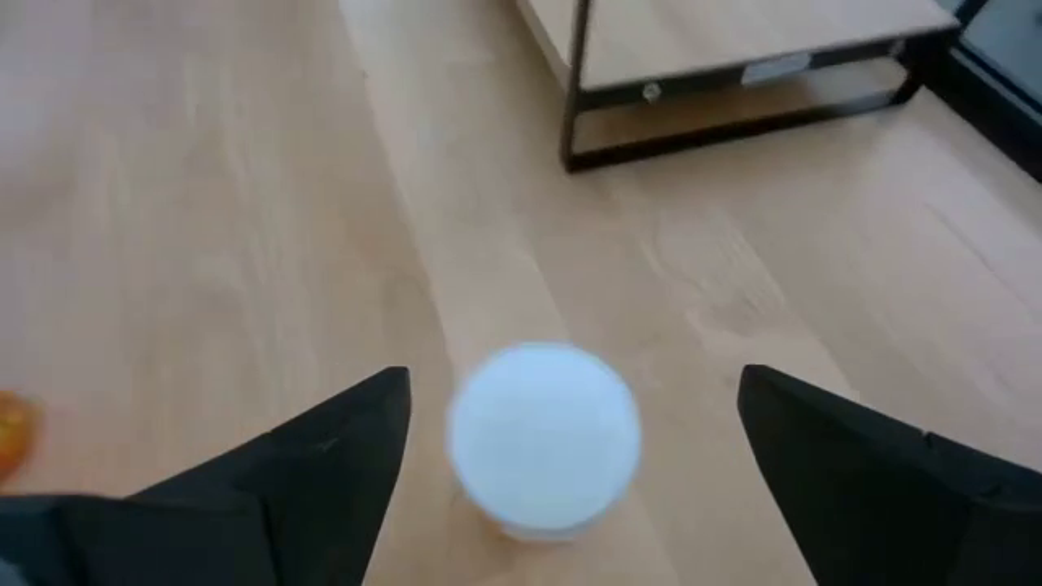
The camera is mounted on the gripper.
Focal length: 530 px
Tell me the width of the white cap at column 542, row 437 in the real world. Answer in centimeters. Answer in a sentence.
In reality, the white cap at column 542, row 437 is 4.4 centimeters wide.
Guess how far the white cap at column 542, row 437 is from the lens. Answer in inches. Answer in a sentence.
From the lens, the white cap at column 542, row 437 is about 4.7 inches away.
